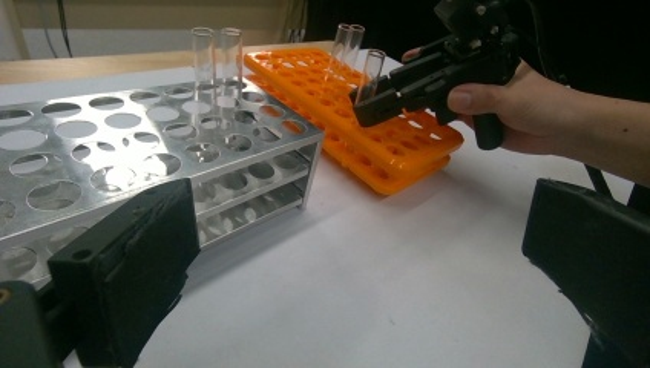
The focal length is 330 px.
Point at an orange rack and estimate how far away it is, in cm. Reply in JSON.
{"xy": [393, 152], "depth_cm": 30.1}
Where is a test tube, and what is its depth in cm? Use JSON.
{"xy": [373, 65], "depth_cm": 27.5}
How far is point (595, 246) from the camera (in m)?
0.072
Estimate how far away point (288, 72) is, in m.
0.374
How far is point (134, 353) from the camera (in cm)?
6.4
